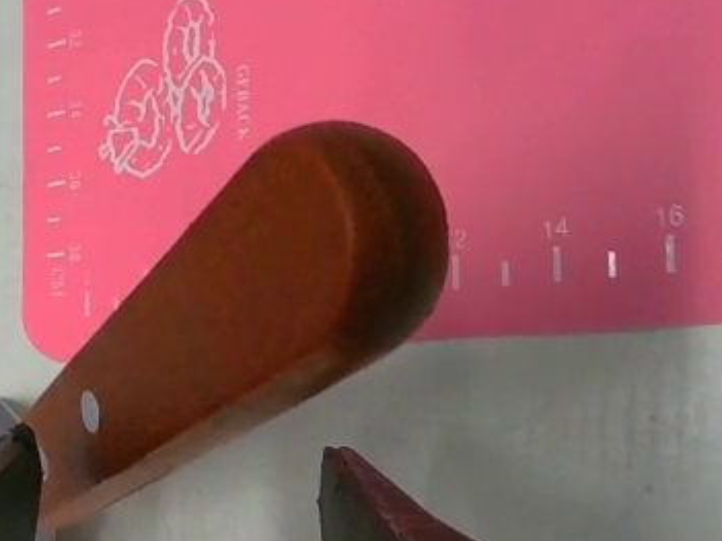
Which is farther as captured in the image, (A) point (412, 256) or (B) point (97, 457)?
(B) point (97, 457)

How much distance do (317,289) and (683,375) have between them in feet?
0.331

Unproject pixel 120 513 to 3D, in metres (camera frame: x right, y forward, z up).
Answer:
(-0.059, 0.211, -0.060)

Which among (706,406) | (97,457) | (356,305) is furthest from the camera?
(706,406)

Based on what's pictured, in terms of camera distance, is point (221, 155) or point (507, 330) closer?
point (507, 330)

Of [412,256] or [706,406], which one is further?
[706,406]

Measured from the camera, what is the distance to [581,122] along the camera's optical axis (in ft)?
0.587

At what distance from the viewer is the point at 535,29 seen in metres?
0.185

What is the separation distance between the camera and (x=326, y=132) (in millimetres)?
86

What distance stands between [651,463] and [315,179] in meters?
0.107

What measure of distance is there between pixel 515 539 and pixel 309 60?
11.1cm

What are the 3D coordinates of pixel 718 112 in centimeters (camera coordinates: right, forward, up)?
(6.1, 17.0, 2.7)

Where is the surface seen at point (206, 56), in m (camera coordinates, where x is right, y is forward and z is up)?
(-0.038, 0.216, 0.051)

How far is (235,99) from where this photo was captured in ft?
0.694

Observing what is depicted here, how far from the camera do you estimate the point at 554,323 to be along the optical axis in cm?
17.6

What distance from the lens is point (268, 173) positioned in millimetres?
91

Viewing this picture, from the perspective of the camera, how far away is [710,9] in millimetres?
173

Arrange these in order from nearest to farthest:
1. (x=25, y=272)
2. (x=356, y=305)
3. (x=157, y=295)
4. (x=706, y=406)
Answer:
(x=356, y=305) → (x=157, y=295) → (x=706, y=406) → (x=25, y=272)

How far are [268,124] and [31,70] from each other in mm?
80

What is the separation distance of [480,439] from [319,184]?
0.105m

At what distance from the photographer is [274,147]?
0.297 feet

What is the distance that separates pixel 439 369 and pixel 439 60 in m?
0.063

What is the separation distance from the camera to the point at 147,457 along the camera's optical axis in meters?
0.120
